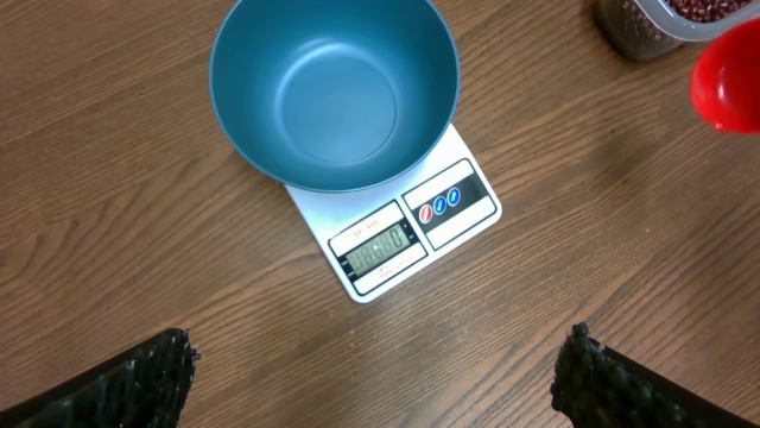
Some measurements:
Query: left or right for the blue bowl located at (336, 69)
Use a full sentence.
Result: For alignment with the blue bowl, the direction of travel is left.
Query: What distance lies between the white scale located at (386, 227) and the tips of the gripper, in meters? Use a full sentence.
Result: From the fingertips, the distance to the white scale comes to 0.231 meters.
Query: Which one, up or down in the camera frame, makes the tool point straight at the red scoop? Use a full sentence.
Result: The gripper, to aim squarely at the red scoop, must move in the image up.
Query: How far is the red scoop in front of your fingers, counting only the direction they point, in meters? Use a full sentence.
Result: The red scoop lies ahead of the gripper tips, along the gripper axis, by 0.180 meters.
Query: What up/down adjustment of the end effector, in its own frame, centers it on the blue bowl, in meters? Use a full sentence.
Result: On the wrist cam picture, the blue bowl is away from where the fingers aim, vertically, by 0.039 meters up.
